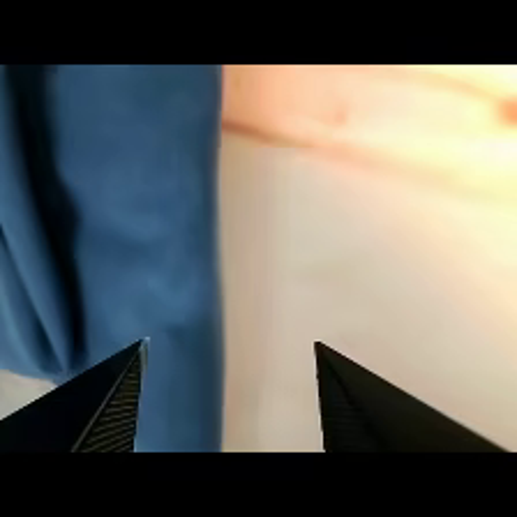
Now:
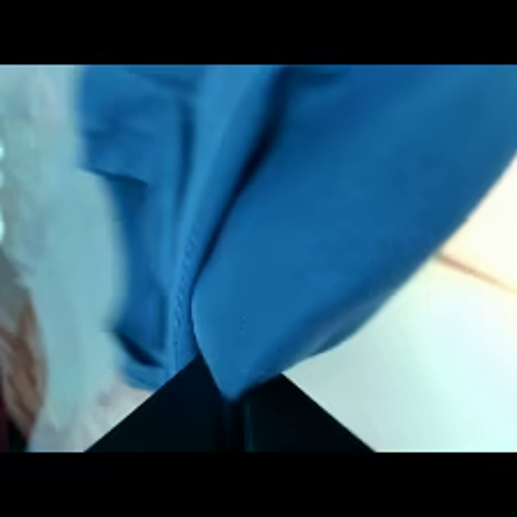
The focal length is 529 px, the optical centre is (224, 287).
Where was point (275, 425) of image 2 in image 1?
on the gripper
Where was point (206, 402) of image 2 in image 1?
on the gripper
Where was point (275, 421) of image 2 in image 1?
on the gripper
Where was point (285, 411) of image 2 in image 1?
on the gripper
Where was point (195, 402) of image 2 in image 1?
on the gripper
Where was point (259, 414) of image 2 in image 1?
on the gripper
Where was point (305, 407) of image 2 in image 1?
on the gripper
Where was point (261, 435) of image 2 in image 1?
on the gripper
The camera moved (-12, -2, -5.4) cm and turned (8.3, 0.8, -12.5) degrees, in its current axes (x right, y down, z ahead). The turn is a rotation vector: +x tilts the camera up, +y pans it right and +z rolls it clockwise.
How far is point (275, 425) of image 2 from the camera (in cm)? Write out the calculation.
Same point in image 1: it moves with the camera, so can't triangulate
Depth by eye ≈ 11.0 cm
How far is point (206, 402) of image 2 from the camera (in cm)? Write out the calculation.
Same point in image 1: it moves with the camera, so can't triangulate
Depth by eye ≈ 12.0 cm
